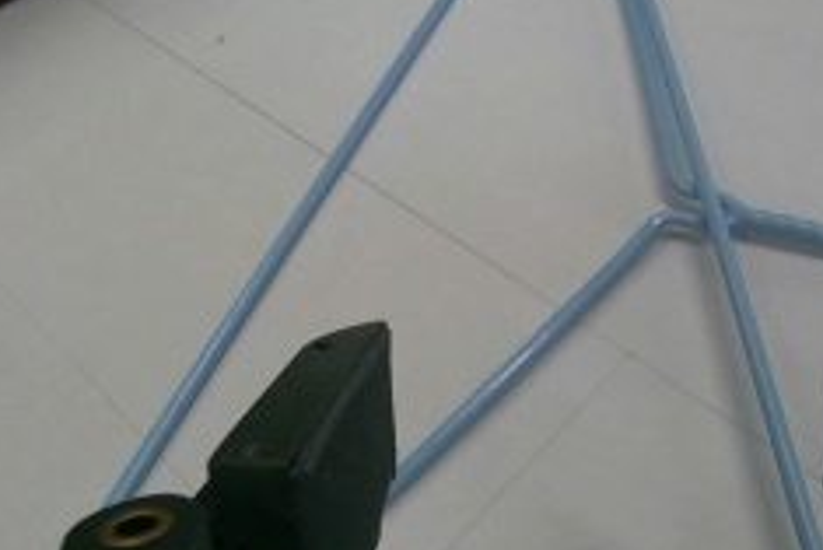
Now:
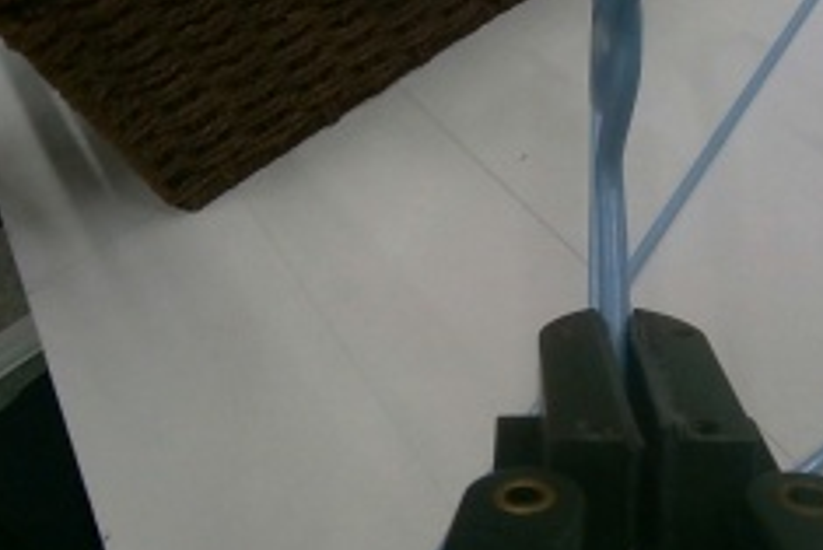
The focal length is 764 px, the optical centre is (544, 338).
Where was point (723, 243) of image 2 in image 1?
[457, 100]
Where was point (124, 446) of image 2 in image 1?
out of view
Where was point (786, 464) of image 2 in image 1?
[547, 311]
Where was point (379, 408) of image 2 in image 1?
[37, 332]
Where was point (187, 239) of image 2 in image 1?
out of view
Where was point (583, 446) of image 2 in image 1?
on the gripper
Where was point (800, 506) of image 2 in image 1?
on the gripper
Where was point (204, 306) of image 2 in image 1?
out of view
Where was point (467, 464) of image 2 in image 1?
[158, 377]
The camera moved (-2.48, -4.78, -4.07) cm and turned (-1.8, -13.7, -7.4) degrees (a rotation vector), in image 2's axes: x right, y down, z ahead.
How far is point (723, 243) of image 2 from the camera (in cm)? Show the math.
Same point in image 1: (457, 100)
Lens distortion: small
Corrected for the turn = (457, 100) rotated by (1.8, 13.7, 7.4) degrees = (674, 74)
Shift in y = 74 - 243 = -169 px
Pixels from centre = 74 - 338 = -264 px
Depth = (focal length · move down - pixels from centre · move ahead) / shift = (764 · (-4.78) - (-264) · (-4.07)) / (-169) = (-3651.92 - 1074.48) / (-169) = -4726.4 / (-169) = 28.0 cm
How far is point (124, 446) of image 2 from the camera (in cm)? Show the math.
Same point in image 1: out of view, so can't triangulate
Estimated depth ≈ 29.1 cm
